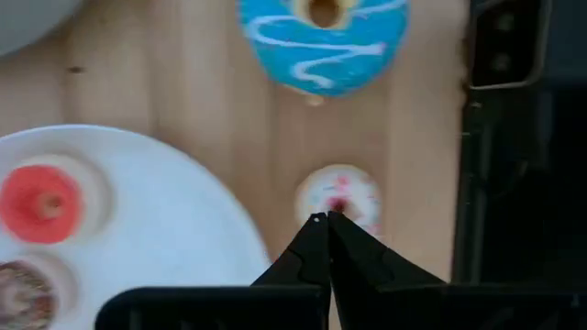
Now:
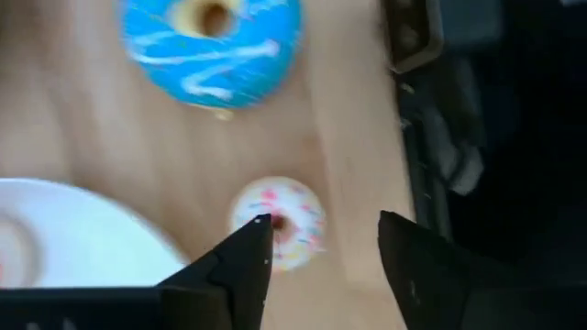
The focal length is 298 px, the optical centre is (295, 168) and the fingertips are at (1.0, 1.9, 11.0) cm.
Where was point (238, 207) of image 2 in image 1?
[311, 187]
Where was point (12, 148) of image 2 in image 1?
[98, 96]
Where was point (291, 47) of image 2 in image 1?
[392, 51]
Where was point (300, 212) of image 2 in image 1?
[367, 201]
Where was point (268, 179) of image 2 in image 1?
[339, 166]
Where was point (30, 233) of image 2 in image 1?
[106, 178]
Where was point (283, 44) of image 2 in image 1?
[388, 46]
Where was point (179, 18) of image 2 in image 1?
[296, 5]
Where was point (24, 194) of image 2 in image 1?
[107, 142]
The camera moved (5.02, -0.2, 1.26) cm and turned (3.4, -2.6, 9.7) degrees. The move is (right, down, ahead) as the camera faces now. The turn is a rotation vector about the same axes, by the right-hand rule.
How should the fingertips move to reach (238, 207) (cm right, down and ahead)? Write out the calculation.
Same point in image 1: (311, 187)
Lens distortion: small
With the camera's turn undone = (311, 187) rotated by (-3.4, 2.6, -9.7) degrees = (329, 201)
Disparity in x = 329 - 238 = 91 px
Pixels from centre = 329 - 295 = 34 px
Depth = (focal length × move right - pixels from centre × move ahead) / disparity = (298 × 5.02 - 34 × 1.26) / 91 = (1495.96 - 42.84) / 91 = 1453.12 / 91 = 16.0 cm
Right of the camera = (x - centre x) × depth / focal length = (238 - 295) × 16.0 / 298 = -3.1 cm
Down from the camera = (y - centre y) × depth / focal length = (207 - 168) × 16.0 / 298 = 2.1 cm
Offset = (right, down, depth) - fingertips = (-3.1, 2.1, 16.0) - (1.0, 1.9, 11.0) = (-4.1, 0.2, 5.0) cm
Between the fingers? no
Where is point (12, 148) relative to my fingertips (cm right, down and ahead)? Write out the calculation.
Same point in image 1: (98, 96)
Lens distortion: small
With the camera's turn undone = (98, 96) rotated by (-3.4, 2.6, -9.7) degrees = (111, 148)
Disparity in x = 111 - 12 = 99 px
Pixels from centre = 111 - 295 = -184 px
Depth = (focal length × move right - pixels from centre × move ahead) / disparity = (298 × 5.02 - (-184) × 1.26) / 99 = (1495.96 - (-231.84)) / 99 = 1727.8 / 99 = 17.5 cm
Right of the camera ≈ -16.9 cm
Down from the camera ≈ -1.2 cm
Offset = (right, down, depth) - fingertips = (-16.9, -1.2, 17.5) - (1.0, 1.9, 11.0) = (-17.9, -3.1, 6.5) cm
Between the fingers? no
